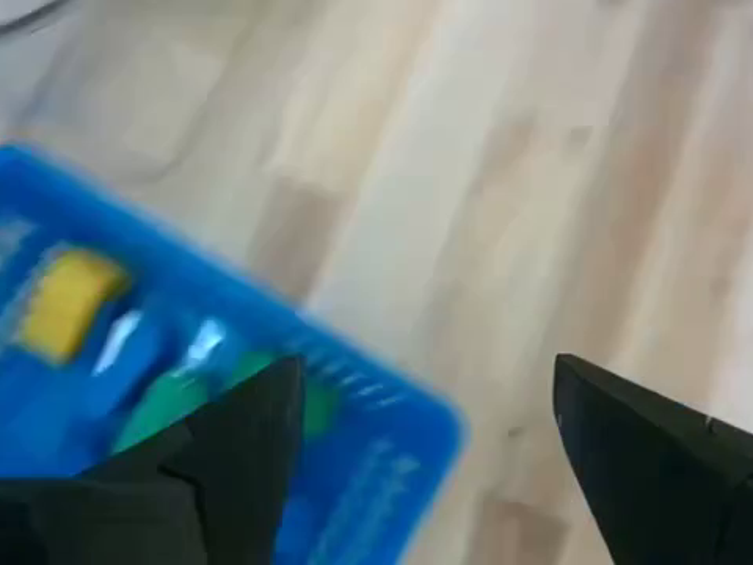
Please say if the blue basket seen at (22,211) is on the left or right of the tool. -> Looks like left.
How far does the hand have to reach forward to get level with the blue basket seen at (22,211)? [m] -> 0.049 metres or so.
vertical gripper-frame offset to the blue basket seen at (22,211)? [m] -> Moving 0.026 metres up aligns it.
